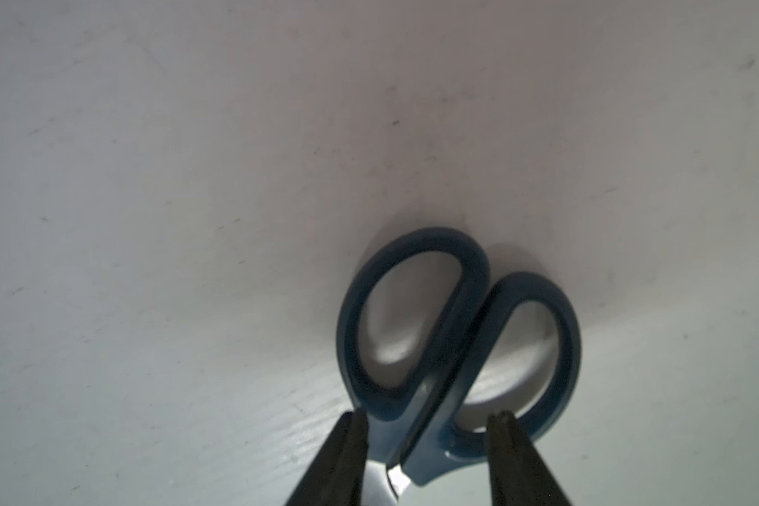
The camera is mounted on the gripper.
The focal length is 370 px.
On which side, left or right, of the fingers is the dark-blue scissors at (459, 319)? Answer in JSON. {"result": "right"}
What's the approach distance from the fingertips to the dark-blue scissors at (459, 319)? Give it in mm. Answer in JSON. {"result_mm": 21}
